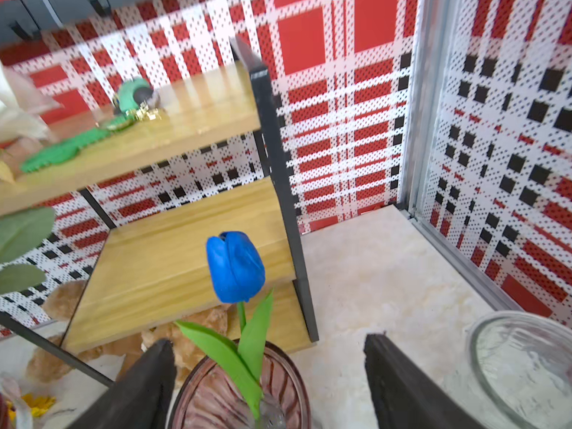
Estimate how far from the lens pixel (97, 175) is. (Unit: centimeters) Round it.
17 cm

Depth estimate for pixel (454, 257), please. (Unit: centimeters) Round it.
52 cm

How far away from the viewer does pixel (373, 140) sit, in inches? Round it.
20 in

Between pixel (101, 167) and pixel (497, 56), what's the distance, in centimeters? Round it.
48 cm

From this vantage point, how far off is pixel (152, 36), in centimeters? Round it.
32 cm

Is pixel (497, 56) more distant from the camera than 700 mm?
no

